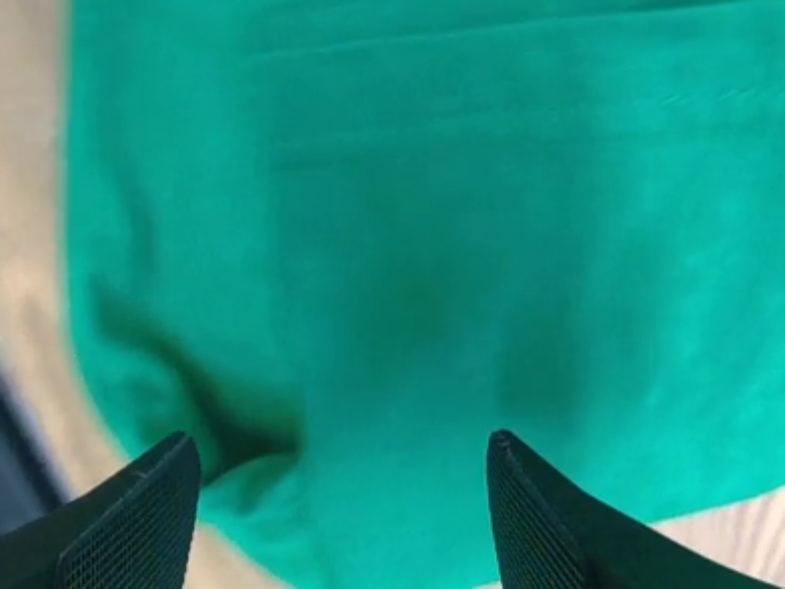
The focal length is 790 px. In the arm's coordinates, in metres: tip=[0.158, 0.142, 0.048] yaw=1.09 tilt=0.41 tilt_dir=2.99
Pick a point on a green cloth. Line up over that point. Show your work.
Green cloth: pixel (607, 161)
Going straight down, the gripper lands at: (361, 369)
Gap right in the picture ≈ 0.047 m
Gap up in the picture ≈ 0.047 m
Picture right, in the arm's axes = (cos(yaw), sin(yaw)) = (cos(1.09), sin(1.09)) = (0.462, 0.887)
Picture up, in the arm's axes = (-sin(yaw), cos(yaw)) = (-0.887, 0.462)
Move = gap right × picture right + gap up × picture up = 0.047 × (0.462, 0.887) + 0.047 × (-0.887, 0.462) = (-0.020, 0.063) m
New position = tip + move = (0.158, 0.142) + (-0.020, 0.063) = (0.138, 0.205) m
Length of the move = √((-0.020)² + 0.063²) = 0.066 m
Lined up before moving (within 0.02 m)? 0.066 ≥ 0.02, so no
